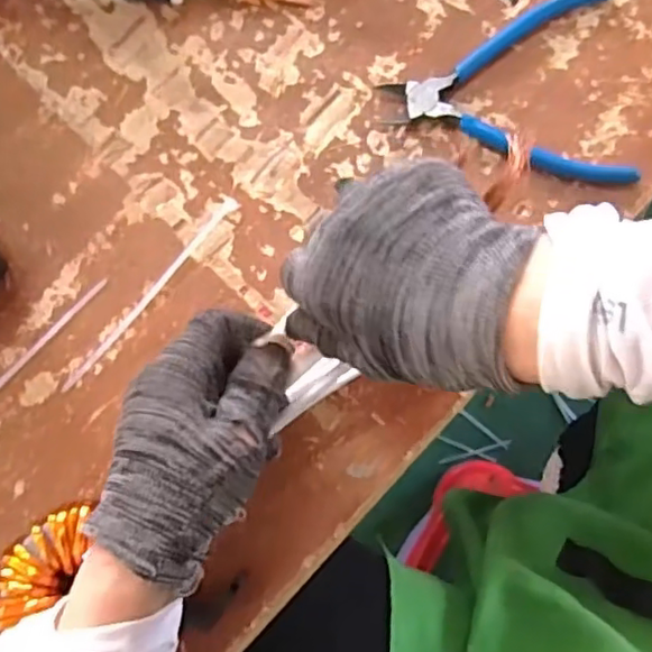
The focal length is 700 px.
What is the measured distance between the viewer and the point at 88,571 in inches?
11.85

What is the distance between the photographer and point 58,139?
0.445 m

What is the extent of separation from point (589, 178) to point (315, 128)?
163 mm

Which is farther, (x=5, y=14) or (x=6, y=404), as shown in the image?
(x=5, y=14)

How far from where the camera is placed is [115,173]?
0.434 meters

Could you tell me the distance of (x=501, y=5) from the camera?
416 mm

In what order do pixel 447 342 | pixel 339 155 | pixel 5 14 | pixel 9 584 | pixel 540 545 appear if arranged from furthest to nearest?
pixel 540 545 → pixel 5 14 → pixel 339 155 → pixel 9 584 → pixel 447 342

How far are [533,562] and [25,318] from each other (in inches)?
16.06

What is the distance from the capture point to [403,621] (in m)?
0.495

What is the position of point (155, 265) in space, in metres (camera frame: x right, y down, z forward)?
(-0.099, -0.035, 0.420)

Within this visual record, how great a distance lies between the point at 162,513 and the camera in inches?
11.42

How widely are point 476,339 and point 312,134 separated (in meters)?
0.220

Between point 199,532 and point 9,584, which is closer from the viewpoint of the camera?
point 199,532

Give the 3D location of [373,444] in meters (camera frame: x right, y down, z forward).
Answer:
(0.027, 0.066, 0.384)

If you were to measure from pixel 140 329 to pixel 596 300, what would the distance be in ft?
0.898

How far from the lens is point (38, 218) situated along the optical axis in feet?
1.439

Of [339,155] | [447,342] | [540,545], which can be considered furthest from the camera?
[540,545]

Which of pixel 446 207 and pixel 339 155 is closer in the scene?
pixel 446 207

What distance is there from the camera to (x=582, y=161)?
392 millimetres

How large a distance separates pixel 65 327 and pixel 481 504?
456 mm

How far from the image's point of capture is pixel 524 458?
3.427 ft

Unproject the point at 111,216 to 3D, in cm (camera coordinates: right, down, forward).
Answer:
(-12.7, -6.5, 43.0)

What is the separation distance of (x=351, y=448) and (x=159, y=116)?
0.764 feet
